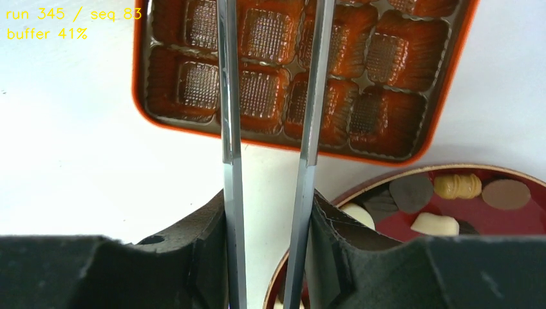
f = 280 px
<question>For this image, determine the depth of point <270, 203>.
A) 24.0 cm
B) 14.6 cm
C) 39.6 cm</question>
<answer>A) 24.0 cm</answer>
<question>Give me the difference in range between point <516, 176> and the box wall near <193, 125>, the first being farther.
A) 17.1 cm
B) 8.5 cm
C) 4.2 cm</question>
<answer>C) 4.2 cm</answer>
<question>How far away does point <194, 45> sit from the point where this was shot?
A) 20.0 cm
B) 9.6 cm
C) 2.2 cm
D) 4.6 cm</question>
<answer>A) 20.0 cm</answer>
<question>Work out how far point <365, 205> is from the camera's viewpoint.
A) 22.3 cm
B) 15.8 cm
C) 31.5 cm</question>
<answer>A) 22.3 cm</answer>
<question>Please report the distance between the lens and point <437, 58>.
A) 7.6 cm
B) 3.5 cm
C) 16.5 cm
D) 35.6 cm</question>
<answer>C) 16.5 cm</answer>
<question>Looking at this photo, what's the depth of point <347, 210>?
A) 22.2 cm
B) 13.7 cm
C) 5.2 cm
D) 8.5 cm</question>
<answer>A) 22.2 cm</answer>
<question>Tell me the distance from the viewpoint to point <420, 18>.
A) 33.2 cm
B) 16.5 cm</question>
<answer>B) 16.5 cm</answer>
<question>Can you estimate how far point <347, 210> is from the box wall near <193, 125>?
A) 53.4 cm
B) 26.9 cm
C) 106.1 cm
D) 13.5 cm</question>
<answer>D) 13.5 cm</answer>
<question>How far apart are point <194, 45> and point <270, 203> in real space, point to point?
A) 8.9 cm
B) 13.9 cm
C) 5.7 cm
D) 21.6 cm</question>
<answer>B) 13.9 cm</answer>
